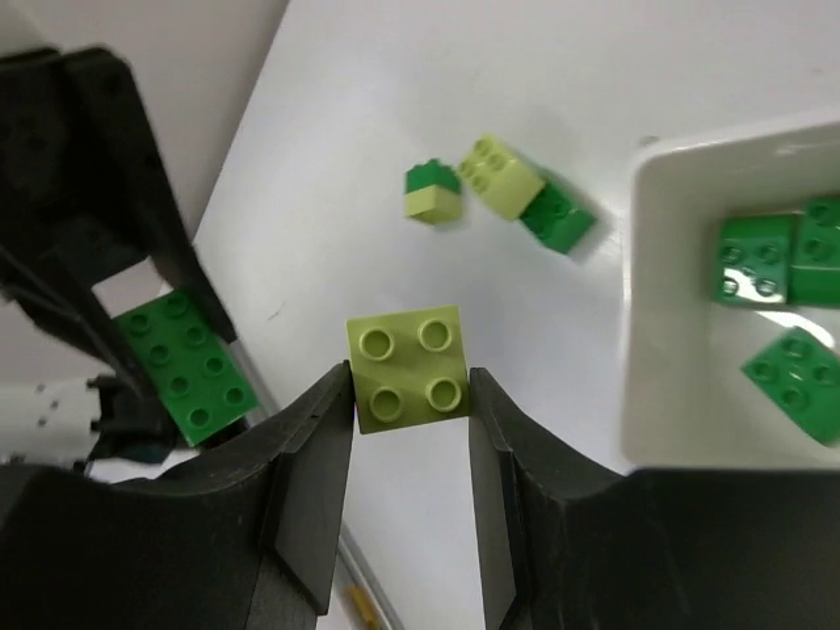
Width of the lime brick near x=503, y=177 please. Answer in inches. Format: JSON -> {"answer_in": 1.3}
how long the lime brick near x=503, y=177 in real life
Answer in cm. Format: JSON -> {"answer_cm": 4.9}
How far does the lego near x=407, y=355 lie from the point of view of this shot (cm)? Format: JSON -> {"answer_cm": 13.9}
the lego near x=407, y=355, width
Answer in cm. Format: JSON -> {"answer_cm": 3.0}
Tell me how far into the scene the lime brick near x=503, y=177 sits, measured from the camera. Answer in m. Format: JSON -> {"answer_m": 0.303}
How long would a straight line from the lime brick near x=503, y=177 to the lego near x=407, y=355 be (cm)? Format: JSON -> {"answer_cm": 19.4}
